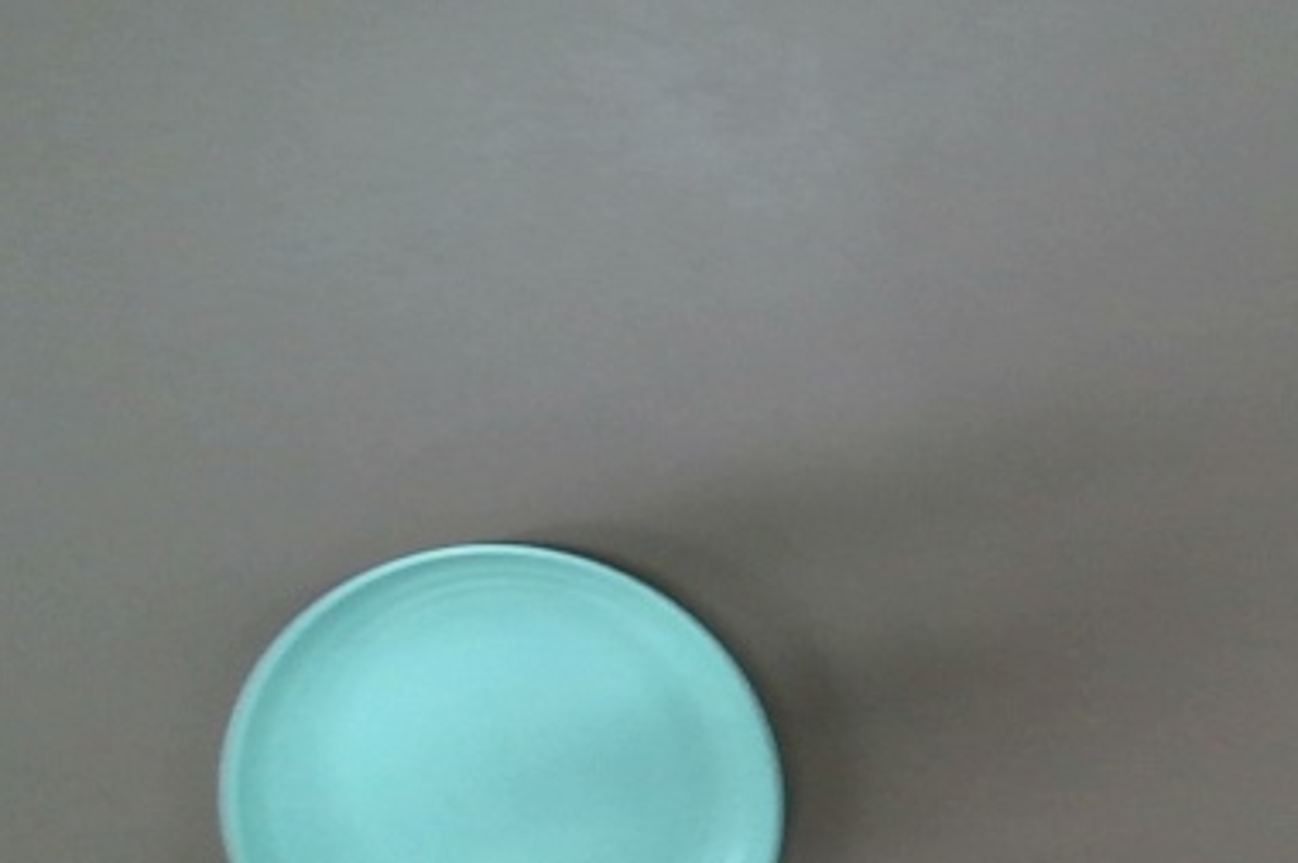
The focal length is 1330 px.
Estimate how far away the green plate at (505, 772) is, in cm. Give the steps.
Actual size ≈ 19.9 cm
Edge pixels: (220, 799), (782, 799)
Size in the image = 782 - 220 = 562 px
Depth = focal length * actual size / size in the image = 1330 * 19.9 / 562 = 47.1 cm
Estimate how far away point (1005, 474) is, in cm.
48.6
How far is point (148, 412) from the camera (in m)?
0.459
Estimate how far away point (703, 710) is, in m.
0.488
